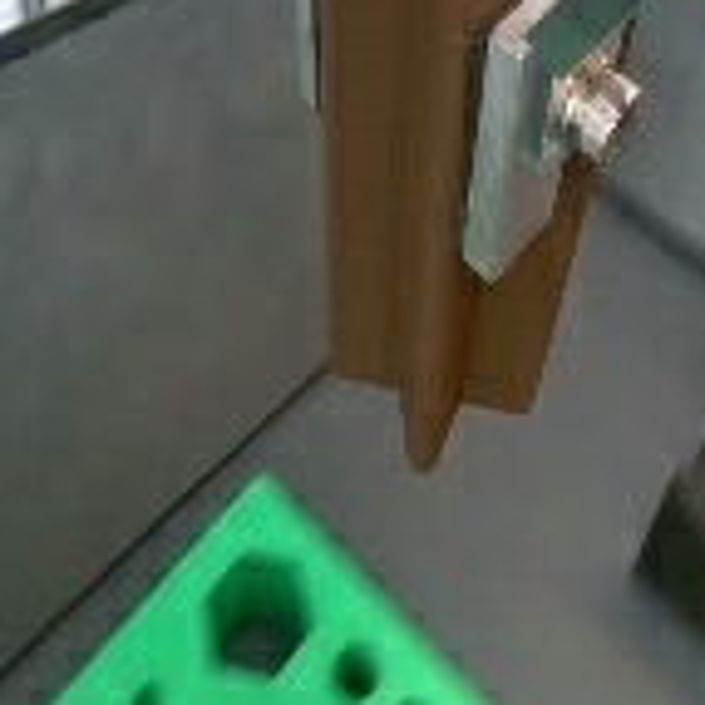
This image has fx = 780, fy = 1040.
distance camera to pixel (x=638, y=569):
17.8 inches
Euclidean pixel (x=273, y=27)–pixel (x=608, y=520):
12.5 inches
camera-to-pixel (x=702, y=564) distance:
16.2 inches
